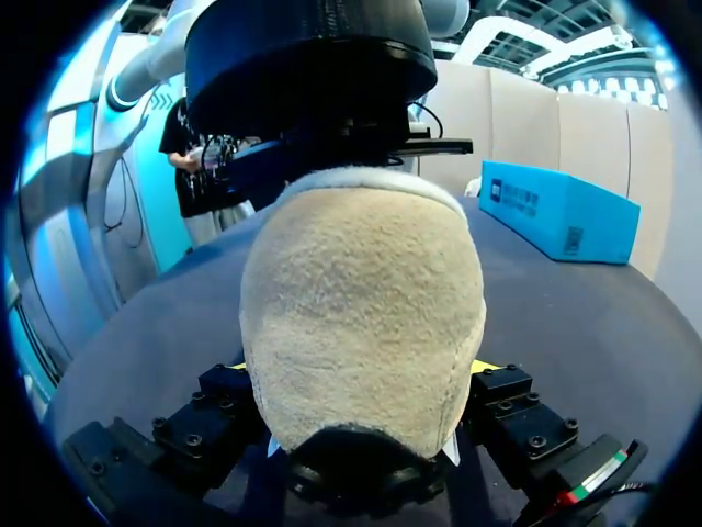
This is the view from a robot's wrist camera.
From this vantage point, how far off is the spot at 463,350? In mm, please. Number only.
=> 57
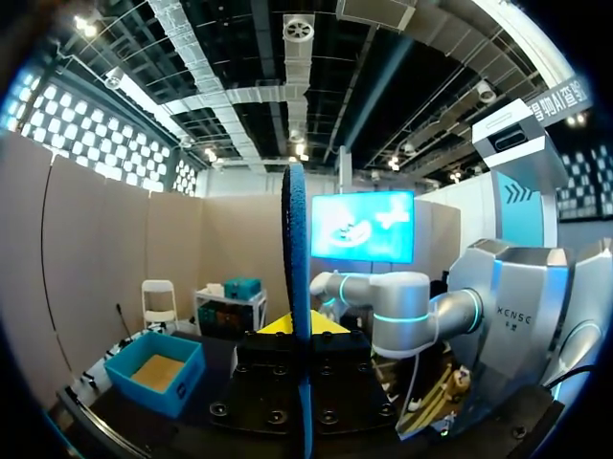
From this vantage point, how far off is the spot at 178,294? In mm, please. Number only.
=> 2335
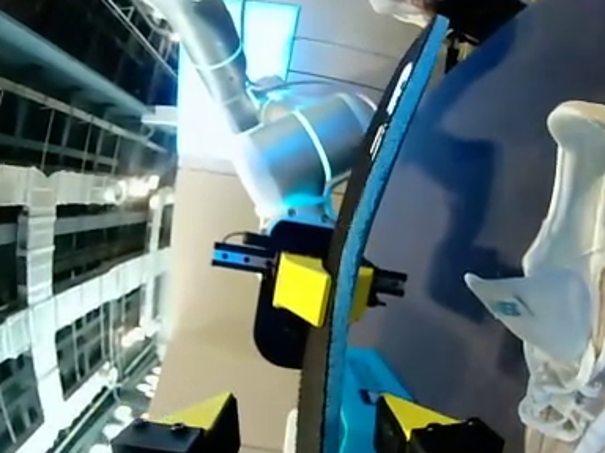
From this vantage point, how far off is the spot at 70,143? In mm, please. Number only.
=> 4486
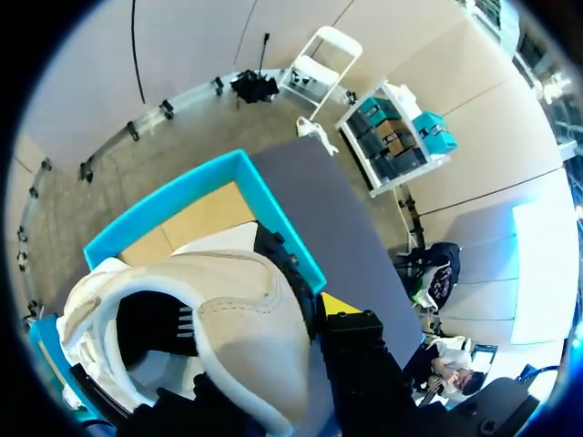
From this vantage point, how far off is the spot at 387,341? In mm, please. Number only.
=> 553
